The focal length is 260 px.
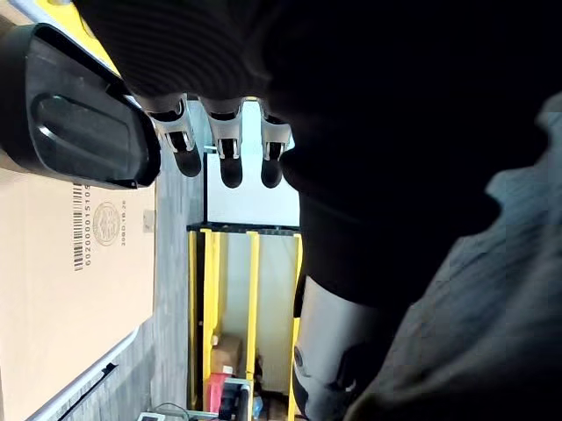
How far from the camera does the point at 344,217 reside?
64mm

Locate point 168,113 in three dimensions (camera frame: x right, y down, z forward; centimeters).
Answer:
(-4.9, -4.4, 11.0)

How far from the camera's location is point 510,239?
0.06 m

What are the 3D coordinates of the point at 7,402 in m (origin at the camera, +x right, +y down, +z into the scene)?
(-0.260, 0.169, 0.238)

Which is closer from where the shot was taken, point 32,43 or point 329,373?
point 329,373

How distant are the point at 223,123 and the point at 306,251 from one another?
8.8 centimetres

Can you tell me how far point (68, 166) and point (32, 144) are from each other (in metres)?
0.06

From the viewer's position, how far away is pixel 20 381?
254 millimetres

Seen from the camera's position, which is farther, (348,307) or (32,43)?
(32,43)

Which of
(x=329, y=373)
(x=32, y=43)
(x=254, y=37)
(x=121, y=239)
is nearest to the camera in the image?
(x=254, y=37)

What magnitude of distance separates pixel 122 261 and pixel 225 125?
0.38 metres

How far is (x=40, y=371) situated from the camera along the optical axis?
0.911ft

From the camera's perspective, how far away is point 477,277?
6.1cm

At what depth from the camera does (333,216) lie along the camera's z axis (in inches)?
2.58

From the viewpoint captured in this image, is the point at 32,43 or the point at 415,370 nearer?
the point at 415,370

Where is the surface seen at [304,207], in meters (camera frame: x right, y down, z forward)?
(0.005, -0.003, 0.071)

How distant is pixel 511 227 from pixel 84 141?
38.6 cm

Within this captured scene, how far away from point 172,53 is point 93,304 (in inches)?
15.92

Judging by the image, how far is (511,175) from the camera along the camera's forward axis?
60mm

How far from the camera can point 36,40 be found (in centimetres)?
23.7

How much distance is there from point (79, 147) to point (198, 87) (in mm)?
308

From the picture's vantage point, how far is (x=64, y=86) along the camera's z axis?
0.27m

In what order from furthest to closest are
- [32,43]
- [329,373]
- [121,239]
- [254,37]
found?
1. [121,239]
2. [32,43]
3. [329,373]
4. [254,37]
